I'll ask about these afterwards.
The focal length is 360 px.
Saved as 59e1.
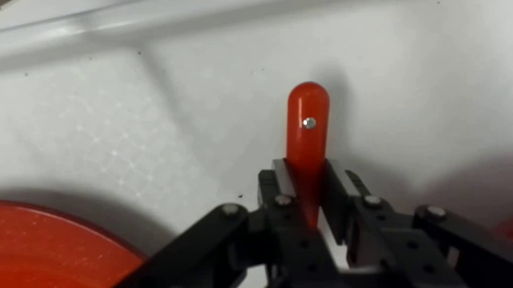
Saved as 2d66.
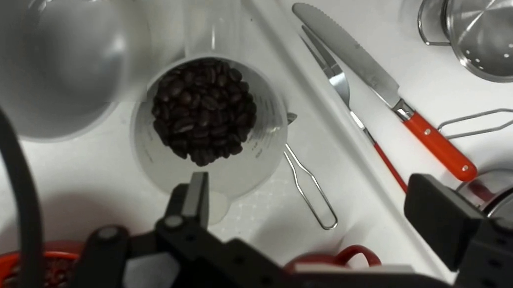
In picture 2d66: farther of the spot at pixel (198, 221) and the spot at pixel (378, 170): the spot at pixel (378, 170)
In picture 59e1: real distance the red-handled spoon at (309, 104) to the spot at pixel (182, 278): 8.4 cm
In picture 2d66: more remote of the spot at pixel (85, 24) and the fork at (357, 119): the fork at (357, 119)
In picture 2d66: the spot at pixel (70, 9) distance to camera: 23.0 cm
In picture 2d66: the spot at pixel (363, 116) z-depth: 29.4 cm
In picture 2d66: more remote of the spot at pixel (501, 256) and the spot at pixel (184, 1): the spot at pixel (184, 1)
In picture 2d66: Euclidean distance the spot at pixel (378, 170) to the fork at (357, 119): 4.3 cm
